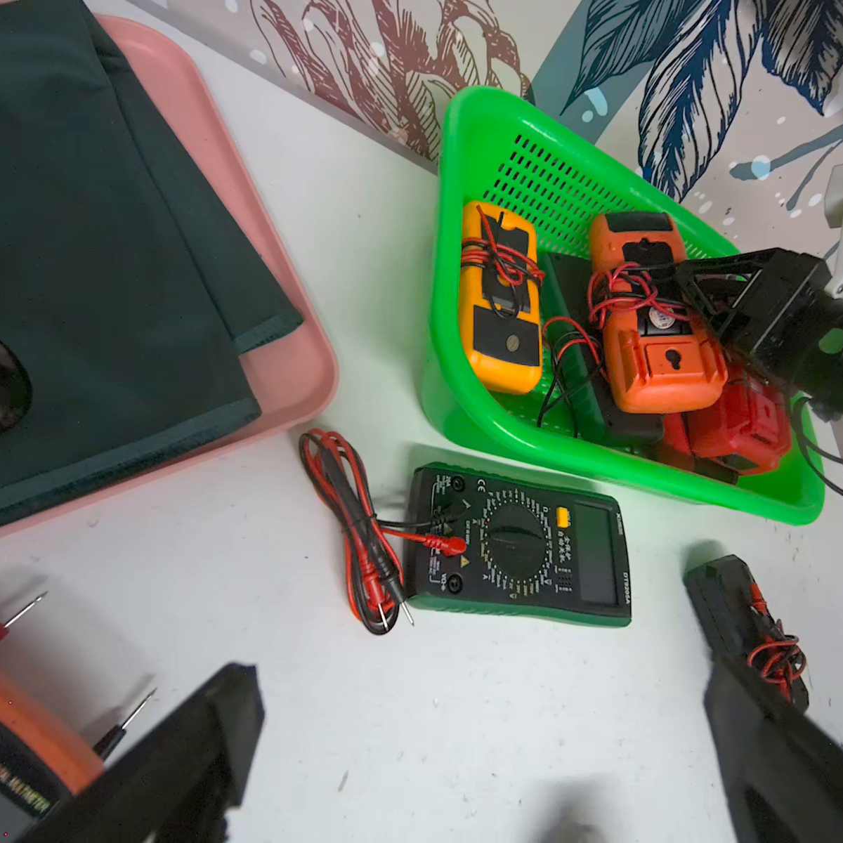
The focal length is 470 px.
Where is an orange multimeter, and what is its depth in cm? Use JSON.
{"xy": [659, 349], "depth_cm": 34.3}
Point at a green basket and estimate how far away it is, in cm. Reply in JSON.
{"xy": [515, 162], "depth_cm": 37.4}
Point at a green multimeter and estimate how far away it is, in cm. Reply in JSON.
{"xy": [543, 563], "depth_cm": 30.4}
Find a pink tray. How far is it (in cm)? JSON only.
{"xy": [290, 367], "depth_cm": 28.5}
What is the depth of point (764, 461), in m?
0.397
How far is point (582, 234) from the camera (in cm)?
43.3
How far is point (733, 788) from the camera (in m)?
0.087
